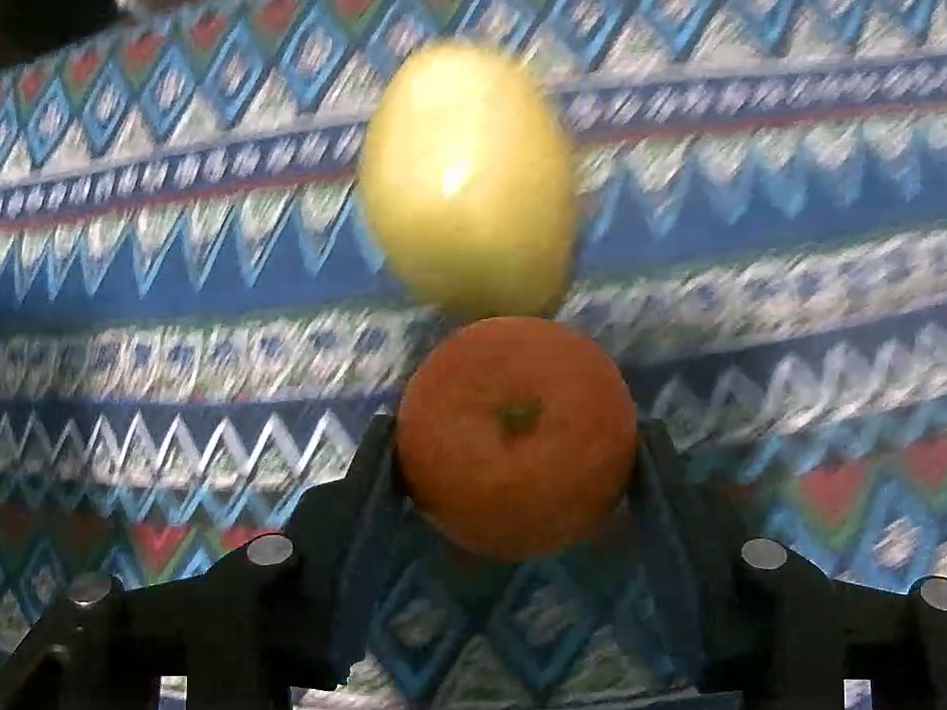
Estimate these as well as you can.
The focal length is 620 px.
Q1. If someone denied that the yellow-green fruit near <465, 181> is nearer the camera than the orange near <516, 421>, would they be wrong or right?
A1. right

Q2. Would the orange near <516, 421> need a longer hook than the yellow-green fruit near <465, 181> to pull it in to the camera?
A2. no

